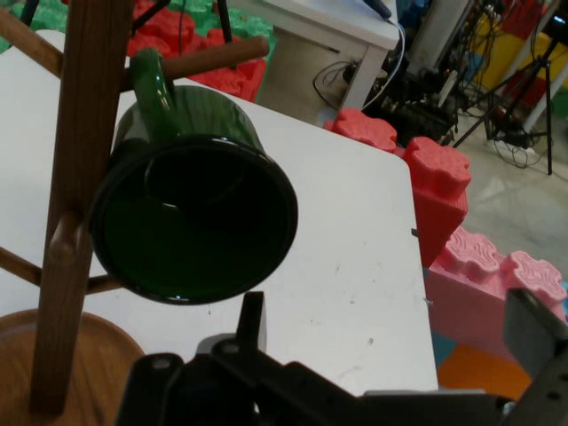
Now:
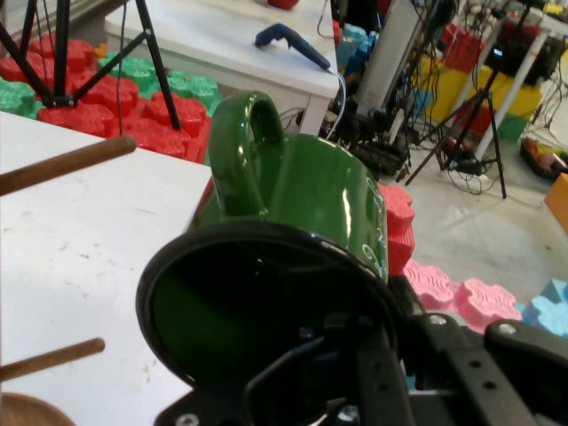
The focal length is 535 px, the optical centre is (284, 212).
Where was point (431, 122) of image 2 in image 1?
[481, 89]
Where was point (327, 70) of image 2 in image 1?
[388, 20]
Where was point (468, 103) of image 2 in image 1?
[521, 71]
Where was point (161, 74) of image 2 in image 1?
[223, 8]
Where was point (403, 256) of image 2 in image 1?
[454, 222]
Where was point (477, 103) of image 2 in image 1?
[533, 71]
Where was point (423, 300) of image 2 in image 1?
[468, 269]
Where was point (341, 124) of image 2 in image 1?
[392, 81]
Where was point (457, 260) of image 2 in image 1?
[495, 232]
